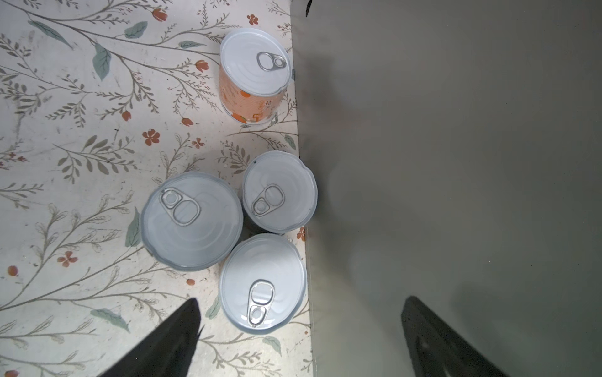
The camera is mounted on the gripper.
You're looking through the wrist camera. How would you move to aim straight at the can at (x=256, y=69)?
Left: 1.8 inches, up: 3.6 inches.
How far forward must the end effector still travel before its fingertips draw even with the lid at (x=191, y=219)?
Roughly 3.3 inches.
How far forward until the jaws are level with the can at (x=256, y=69)?
Roughly 7.4 inches.
is the lid at (x=191, y=219) more right than the gripper fingers
Answer yes or no.
No.
